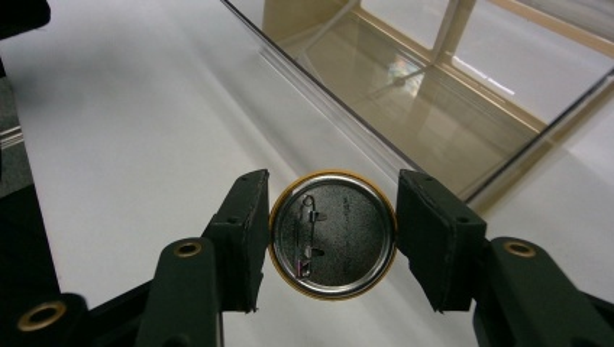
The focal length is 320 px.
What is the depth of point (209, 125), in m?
0.267
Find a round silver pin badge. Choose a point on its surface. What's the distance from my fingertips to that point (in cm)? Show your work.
Where the fingertips would meet: at (331, 191), depth ≈ 11.2 cm
Round silver pin badge: at (333, 223), depth ≈ 8.7 cm
Ahead = object depth - fingertip depth = 8.7 - 11.2 = -2.5 cm
Right of the fingertips ≈ -0.1 cm
Down from the fingertips ≈ 0.7 cm
Distance = sqrt(ahead^2 + right^2 + down^2) = sqrt((-2.5)^2 + (-0.1)^2 + 0.7^2) = 2.6 cm
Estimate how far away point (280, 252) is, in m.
0.088
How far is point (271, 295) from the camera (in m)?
0.185
